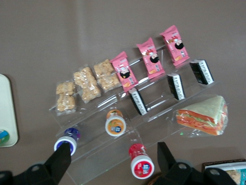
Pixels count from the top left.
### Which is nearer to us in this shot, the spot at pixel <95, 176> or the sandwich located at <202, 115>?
sandwich located at <202, 115>

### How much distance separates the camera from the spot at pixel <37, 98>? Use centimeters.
53.7

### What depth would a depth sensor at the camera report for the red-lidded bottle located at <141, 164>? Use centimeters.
35.4

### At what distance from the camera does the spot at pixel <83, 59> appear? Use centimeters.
53.0

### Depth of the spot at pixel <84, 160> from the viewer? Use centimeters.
43.1

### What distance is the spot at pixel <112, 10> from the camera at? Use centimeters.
51.4

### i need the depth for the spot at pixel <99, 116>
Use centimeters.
56.4

